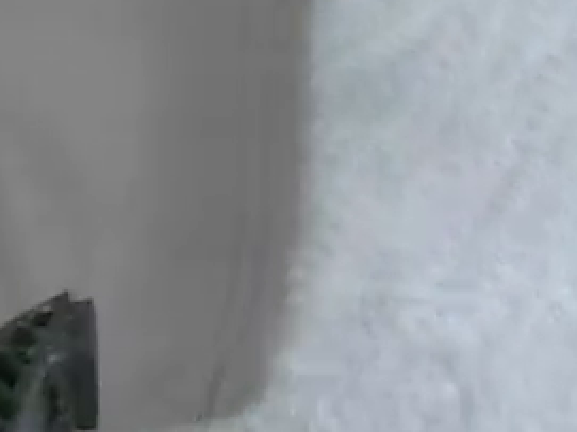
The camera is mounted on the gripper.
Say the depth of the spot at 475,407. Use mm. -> Looks like 272 millimetres.
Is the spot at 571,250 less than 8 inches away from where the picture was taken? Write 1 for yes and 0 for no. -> 0
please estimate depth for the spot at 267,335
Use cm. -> 24.1 centimetres or so.
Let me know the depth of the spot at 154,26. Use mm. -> Close to 214 millimetres.
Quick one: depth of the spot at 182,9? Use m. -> 0.217 metres from the camera.
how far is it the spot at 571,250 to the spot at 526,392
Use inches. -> 1.6 inches or so.
